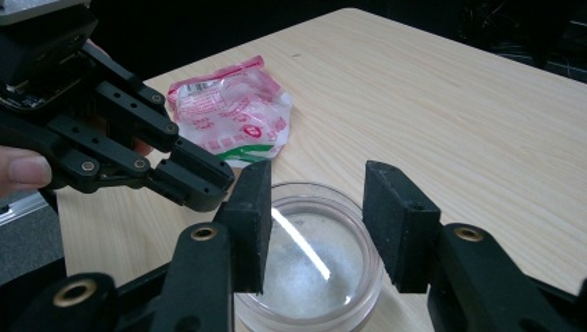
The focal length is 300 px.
i need the depth for the point at <407, 285>
Answer: Approximately 8 centimeters
Find the real distance, not the image one, between the point at <38, 60> and the point at <366, 109>.
Answer: Approximately 32 centimeters
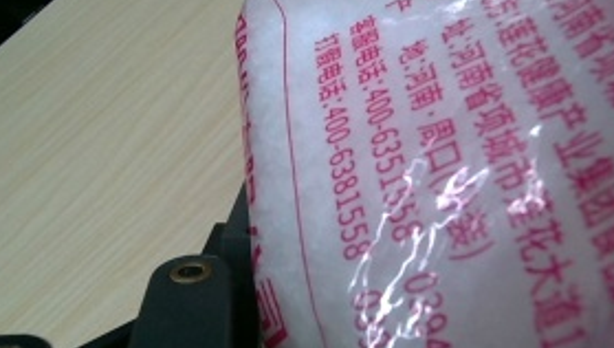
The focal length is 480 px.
i need the depth for the pale wood-grain worktop at pixel <45, 142>
Answer: Approximately 31 centimeters
Find the real distance, not the image one, between the point at <69, 188> and the pale wood-grain worktop at pixel <45, 142>.
Answer: Approximately 6 centimeters
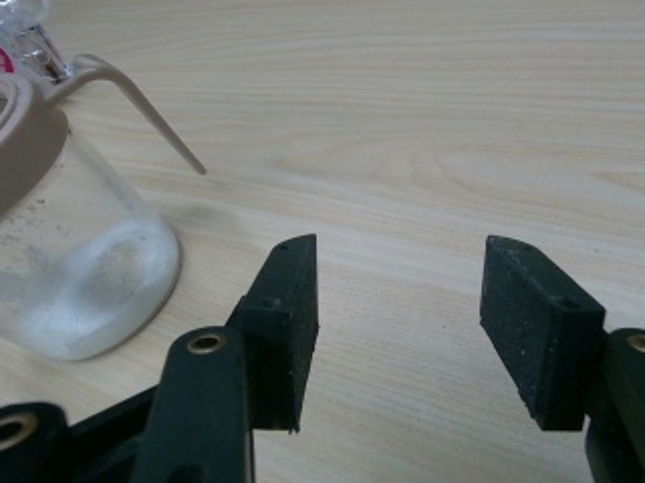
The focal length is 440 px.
i need the depth for the point at <291, 49>
Answer: Approximately 32 centimeters
Find the real distance, not the image one, between the point at <273, 51> and the point at <575, 343>.
Answer: Approximately 31 centimeters
